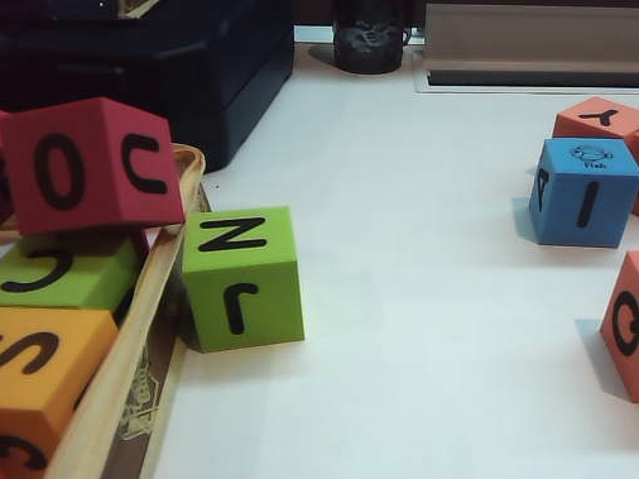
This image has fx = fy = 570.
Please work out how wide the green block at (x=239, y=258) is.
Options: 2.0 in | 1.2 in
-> 2.0 in
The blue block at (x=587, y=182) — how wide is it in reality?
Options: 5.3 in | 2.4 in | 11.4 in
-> 2.4 in
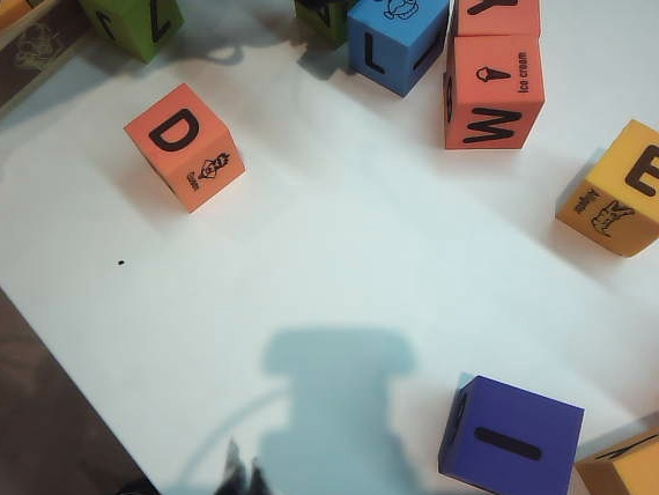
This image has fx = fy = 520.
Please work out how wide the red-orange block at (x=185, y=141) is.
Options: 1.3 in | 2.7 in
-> 2.7 in
